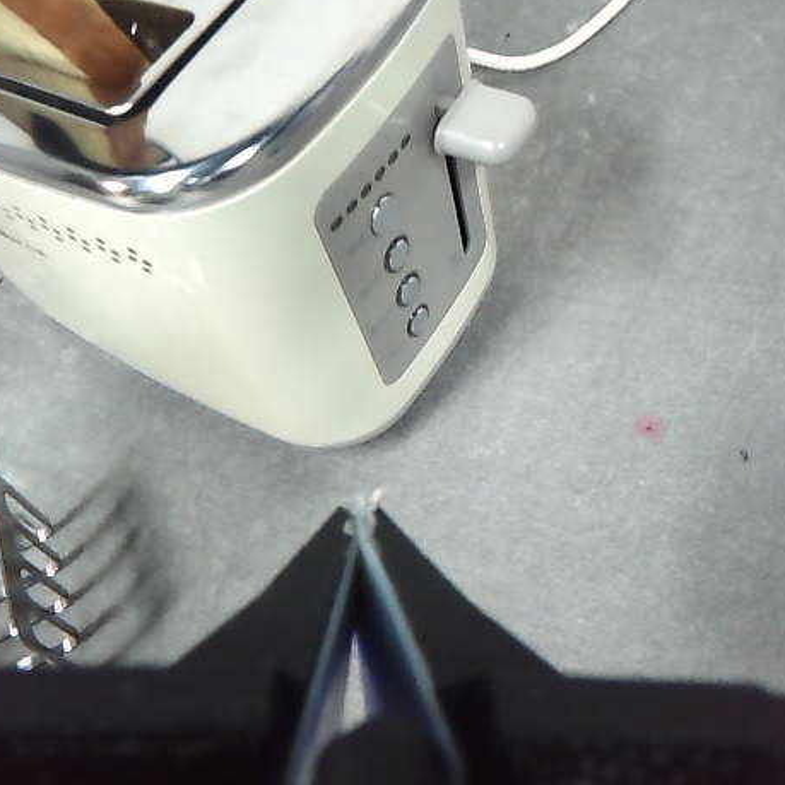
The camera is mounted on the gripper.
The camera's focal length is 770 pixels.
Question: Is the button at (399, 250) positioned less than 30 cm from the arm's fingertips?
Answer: yes

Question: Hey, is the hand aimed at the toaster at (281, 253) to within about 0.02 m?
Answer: no

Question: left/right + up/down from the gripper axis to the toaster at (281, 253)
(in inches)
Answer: Go 1.1 in to the left and 0.9 in up.

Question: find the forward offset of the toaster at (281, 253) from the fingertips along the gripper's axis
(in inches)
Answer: 4.5 in in the pointing direction.

